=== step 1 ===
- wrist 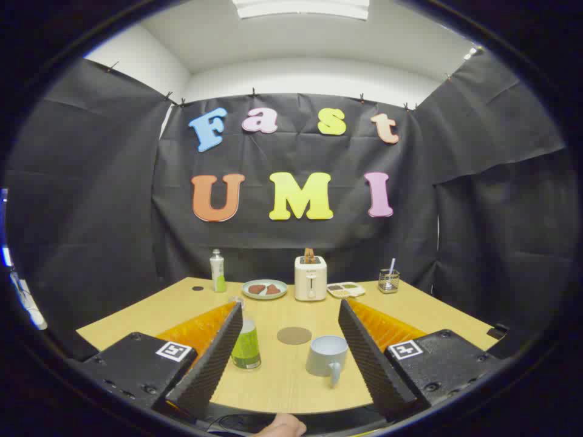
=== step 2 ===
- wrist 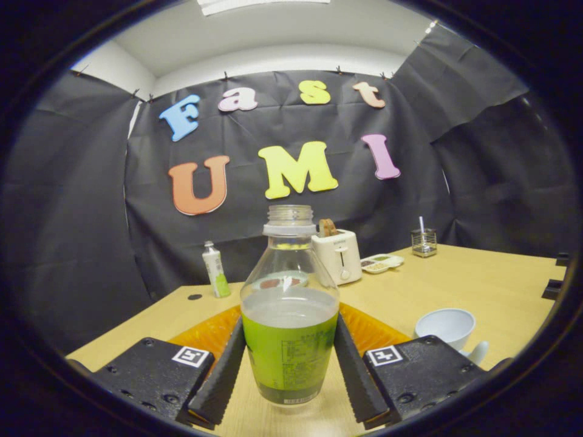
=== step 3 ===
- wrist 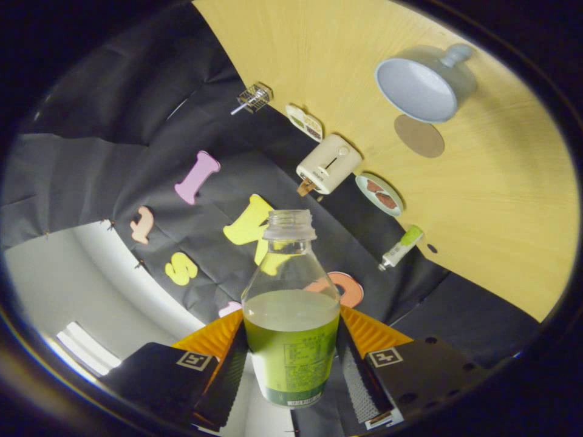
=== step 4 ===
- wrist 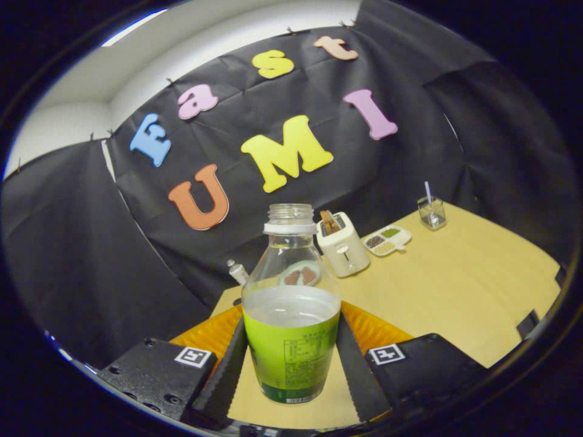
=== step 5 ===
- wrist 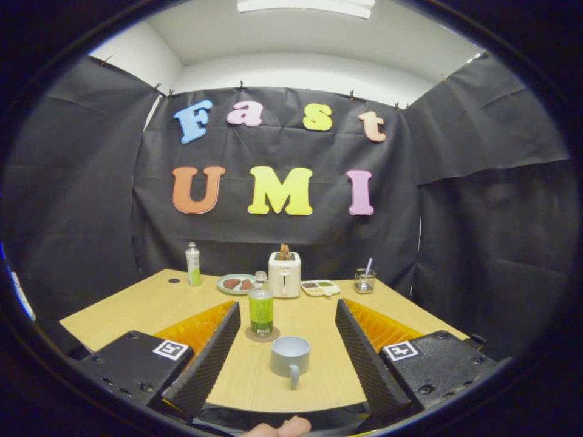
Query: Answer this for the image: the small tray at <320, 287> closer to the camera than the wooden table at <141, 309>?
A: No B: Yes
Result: A
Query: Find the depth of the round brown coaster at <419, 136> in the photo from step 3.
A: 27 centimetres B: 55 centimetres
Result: A
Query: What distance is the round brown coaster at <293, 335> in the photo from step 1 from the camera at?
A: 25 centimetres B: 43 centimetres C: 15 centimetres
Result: B
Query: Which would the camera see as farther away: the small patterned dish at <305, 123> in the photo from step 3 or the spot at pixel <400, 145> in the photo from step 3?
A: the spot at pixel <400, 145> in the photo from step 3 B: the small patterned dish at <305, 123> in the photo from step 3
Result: B
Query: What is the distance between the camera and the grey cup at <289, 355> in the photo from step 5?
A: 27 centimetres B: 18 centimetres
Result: A
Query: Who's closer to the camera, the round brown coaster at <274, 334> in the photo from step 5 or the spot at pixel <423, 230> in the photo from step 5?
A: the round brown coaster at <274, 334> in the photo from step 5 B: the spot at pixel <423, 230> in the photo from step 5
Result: A
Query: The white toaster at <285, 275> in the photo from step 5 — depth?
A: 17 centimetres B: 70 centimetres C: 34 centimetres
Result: B
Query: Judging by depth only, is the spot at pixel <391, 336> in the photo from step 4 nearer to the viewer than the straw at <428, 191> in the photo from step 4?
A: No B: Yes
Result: B
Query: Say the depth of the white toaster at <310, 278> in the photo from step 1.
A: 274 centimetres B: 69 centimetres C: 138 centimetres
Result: B
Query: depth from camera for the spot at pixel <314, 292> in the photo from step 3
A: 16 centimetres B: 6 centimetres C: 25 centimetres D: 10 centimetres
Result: D
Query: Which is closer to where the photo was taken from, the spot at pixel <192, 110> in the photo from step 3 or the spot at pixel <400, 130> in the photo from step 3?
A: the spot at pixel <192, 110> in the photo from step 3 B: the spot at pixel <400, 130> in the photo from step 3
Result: B
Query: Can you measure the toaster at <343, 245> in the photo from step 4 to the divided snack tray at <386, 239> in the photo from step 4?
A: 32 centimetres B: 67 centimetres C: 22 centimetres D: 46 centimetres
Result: C
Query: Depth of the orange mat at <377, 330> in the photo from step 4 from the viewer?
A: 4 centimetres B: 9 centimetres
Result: B
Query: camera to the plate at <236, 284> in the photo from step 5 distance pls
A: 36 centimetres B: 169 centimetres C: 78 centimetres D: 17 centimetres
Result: C
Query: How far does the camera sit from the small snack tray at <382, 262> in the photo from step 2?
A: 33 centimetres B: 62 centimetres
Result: B
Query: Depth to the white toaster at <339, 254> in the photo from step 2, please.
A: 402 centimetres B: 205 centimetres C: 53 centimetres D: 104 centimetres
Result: C
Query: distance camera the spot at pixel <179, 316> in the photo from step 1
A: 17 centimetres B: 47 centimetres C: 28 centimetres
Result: B
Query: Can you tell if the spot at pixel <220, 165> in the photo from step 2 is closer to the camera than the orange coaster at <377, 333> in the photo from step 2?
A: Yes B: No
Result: B
